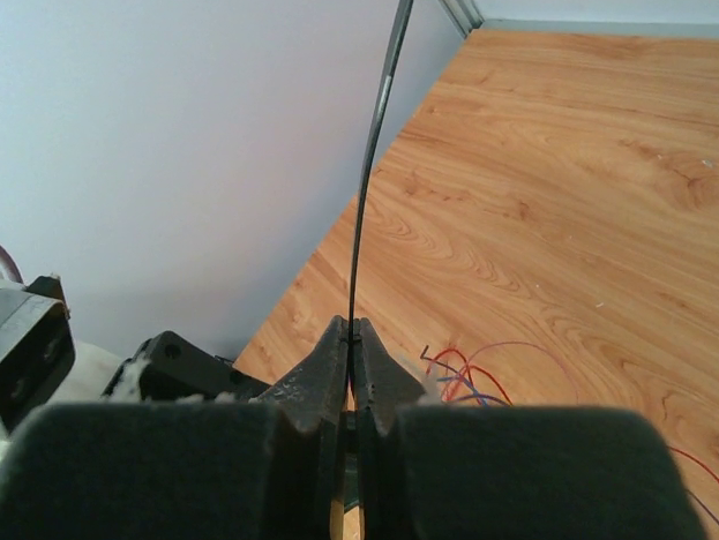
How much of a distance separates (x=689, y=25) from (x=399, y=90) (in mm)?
391

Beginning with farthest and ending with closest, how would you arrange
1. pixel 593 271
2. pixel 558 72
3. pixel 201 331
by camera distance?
pixel 201 331 > pixel 558 72 > pixel 593 271

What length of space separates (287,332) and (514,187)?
1.293ft

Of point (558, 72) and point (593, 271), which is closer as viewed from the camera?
point (593, 271)

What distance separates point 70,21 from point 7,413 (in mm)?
525

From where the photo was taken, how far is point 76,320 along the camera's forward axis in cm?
64.9

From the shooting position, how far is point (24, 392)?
16.1 centimetres

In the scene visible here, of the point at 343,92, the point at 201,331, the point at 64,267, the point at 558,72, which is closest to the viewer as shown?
the point at 558,72

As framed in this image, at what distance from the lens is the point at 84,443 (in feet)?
0.106

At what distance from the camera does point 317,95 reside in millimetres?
681

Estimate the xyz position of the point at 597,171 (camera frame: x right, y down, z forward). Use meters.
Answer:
(0.254, -0.106, 0.479)

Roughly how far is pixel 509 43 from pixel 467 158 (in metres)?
0.197

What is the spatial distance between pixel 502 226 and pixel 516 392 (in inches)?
7.61

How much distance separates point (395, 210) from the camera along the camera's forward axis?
0.659 metres

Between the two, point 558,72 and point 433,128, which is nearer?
point 558,72

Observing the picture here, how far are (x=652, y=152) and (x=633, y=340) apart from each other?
196 mm

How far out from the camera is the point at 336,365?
10.0 centimetres

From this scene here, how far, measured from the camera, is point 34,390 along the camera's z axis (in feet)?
0.545

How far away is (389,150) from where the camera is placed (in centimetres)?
73.0

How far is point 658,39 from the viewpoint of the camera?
1.626ft

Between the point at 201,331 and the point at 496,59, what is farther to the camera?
the point at 201,331

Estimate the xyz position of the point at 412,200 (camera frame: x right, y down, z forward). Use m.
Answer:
(0.076, -0.100, 0.644)

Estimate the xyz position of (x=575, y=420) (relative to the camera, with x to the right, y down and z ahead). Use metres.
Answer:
(0.016, 0.011, 0.034)
